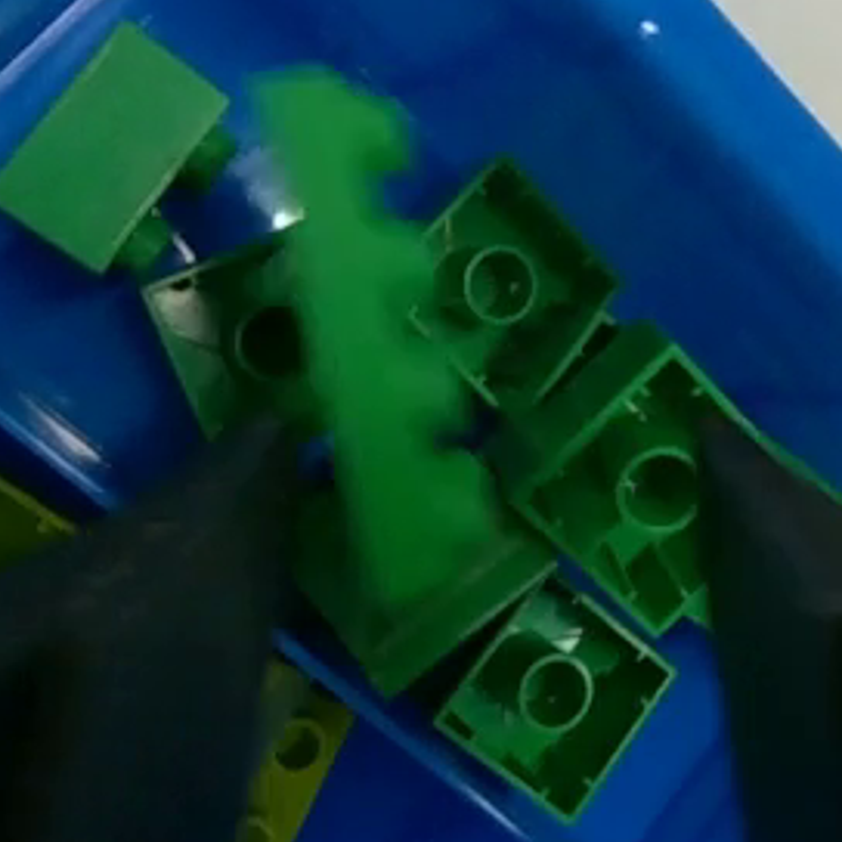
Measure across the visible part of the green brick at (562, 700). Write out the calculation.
True span: about 2.9 cm
Edges: (489, 647), (624, 746)
Span in pixels = sqrt((624 - 489)^2 + (746 - 647)^2) = 167 px
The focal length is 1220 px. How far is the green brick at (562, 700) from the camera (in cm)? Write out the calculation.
Distance from the camera = focal length * true span / span in pixels = 1220 * 2.9 / 167 = 21.2 cm
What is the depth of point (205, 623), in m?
0.111
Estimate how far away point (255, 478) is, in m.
0.130
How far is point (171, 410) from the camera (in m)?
0.199
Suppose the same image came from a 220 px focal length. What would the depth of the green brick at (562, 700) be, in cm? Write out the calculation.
Distance from the camera = focal length * true span / span in pixels = 220 * 2.9 / 167 = 3.8 cm
